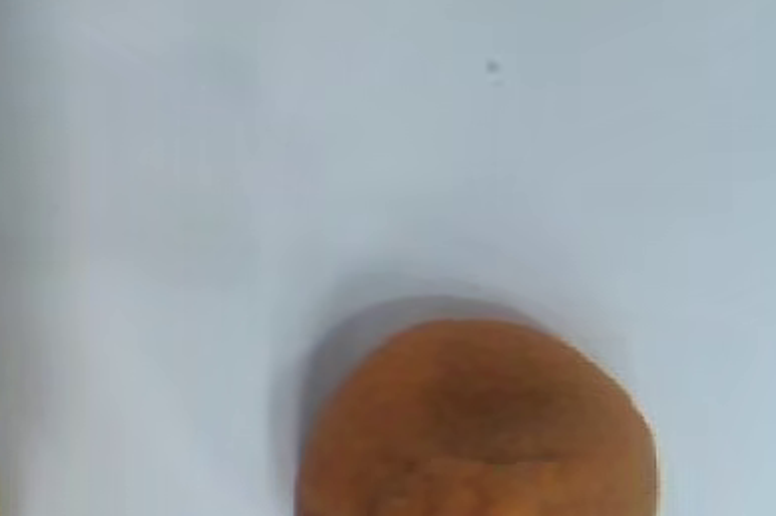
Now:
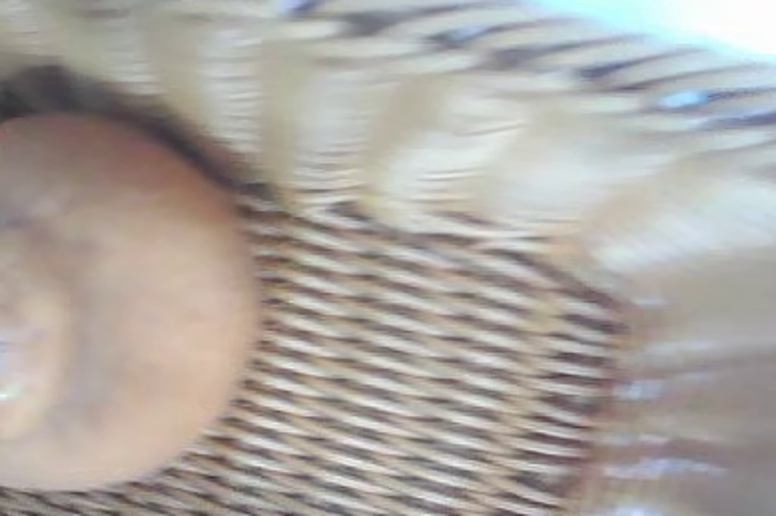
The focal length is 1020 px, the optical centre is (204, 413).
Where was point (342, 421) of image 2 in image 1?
out of view
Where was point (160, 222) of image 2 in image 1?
out of view
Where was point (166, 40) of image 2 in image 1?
out of view
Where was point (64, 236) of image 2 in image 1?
out of view
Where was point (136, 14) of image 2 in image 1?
out of view
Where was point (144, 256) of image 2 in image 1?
out of view
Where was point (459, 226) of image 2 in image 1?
out of view
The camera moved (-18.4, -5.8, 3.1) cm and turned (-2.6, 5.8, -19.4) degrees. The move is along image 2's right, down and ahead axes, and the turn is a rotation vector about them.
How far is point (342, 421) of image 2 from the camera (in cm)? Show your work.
In image 1: out of view, so can't triangulate
Estimated depth: about 25.8 cm
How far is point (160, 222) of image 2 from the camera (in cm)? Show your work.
In image 1: out of view, so can't triangulate
Estimated depth: about 21.6 cm
